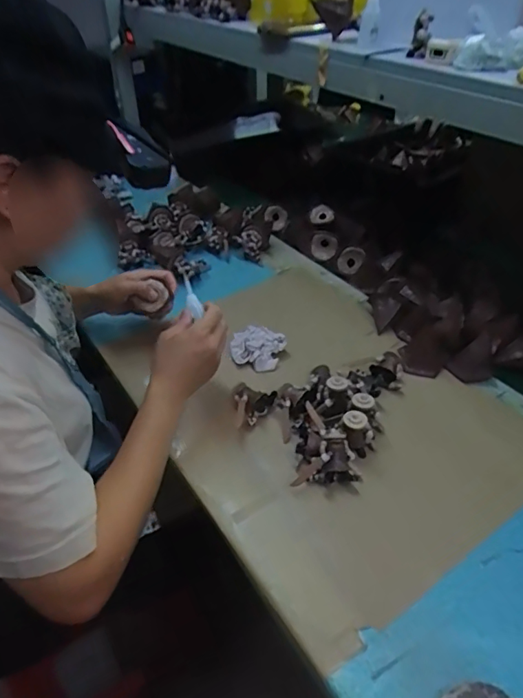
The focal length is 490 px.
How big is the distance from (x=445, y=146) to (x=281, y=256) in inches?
19.28

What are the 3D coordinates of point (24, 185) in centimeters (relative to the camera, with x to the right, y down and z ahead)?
(-21.3, -14.7, 44.0)

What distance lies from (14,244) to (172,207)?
600mm

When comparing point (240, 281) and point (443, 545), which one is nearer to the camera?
point (443, 545)

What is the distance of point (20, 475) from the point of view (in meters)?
0.42

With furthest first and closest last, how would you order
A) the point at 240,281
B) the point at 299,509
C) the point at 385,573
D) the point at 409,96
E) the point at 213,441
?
the point at 240,281
the point at 409,96
the point at 213,441
the point at 299,509
the point at 385,573

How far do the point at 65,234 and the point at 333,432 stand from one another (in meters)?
0.36

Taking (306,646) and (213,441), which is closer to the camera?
(306,646)

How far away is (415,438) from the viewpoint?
628 mm

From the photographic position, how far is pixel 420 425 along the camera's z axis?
643 mm

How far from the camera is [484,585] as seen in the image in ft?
1.57

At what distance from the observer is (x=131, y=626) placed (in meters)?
0.89

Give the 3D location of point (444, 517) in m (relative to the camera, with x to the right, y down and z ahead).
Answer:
(0.203, 0.187, 0.542)

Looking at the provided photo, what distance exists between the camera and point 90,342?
0.78 meters

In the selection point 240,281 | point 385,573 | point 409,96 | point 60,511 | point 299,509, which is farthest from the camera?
point 240,281

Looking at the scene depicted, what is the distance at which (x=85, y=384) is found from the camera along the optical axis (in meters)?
0.63

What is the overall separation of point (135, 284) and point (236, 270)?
0.870 ft

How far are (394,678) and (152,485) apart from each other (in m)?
0.29

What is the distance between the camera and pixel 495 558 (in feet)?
1.64

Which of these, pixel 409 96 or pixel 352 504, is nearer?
pixel 352 504

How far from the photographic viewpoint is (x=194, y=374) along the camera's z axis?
0.59 metres

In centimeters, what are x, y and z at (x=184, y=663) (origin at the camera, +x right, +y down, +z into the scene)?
(-14.2, 57.6, 89.6)

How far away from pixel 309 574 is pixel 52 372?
341 millimetres
